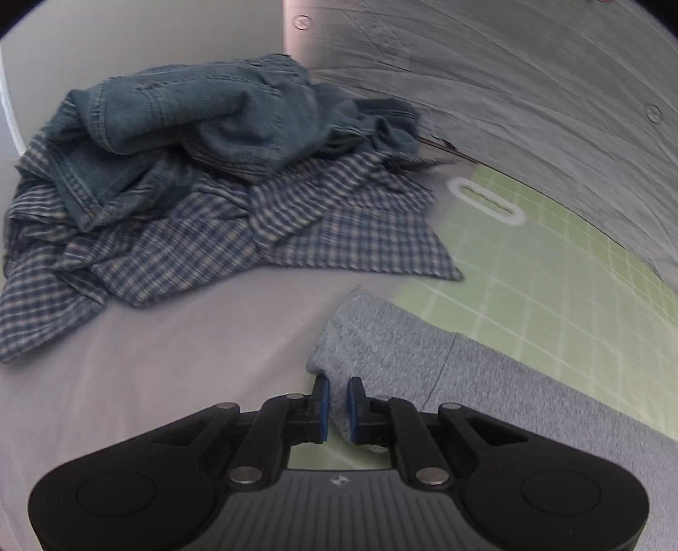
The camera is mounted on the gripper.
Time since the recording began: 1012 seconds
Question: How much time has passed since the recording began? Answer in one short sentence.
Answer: 1012 seconds have passed since the recording began.

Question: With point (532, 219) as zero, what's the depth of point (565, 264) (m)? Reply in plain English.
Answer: About -0.042 meters.

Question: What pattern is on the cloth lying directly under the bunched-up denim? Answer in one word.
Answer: Plaid

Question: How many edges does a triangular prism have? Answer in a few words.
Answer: Nine edges

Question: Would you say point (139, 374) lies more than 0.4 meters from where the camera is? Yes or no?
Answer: no

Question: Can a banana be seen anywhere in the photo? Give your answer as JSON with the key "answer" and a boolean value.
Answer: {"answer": false}

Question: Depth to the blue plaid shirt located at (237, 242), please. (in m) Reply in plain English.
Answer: Depth: 0.230 meters.

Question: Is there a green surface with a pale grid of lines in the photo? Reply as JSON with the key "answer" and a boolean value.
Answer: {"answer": true}

